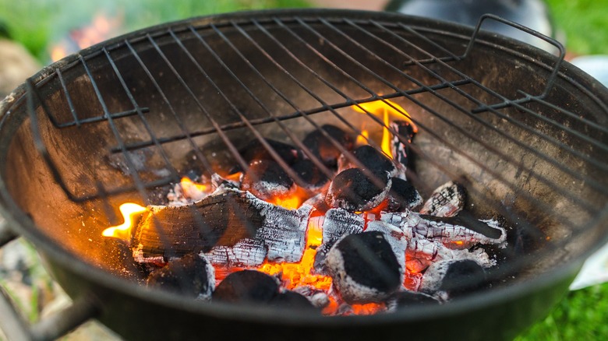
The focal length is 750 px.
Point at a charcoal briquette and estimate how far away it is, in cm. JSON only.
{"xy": [364, 268], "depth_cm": 64.7}
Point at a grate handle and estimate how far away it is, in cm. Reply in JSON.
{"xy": [527, 31], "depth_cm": 71.4}
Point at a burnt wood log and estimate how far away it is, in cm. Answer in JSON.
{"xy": [222, 231], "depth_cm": 72.0}
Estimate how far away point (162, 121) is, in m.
0.868
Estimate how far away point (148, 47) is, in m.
0.831
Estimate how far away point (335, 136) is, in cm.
88.0
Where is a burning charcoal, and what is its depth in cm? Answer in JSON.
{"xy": [447, 230], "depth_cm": 74.7}
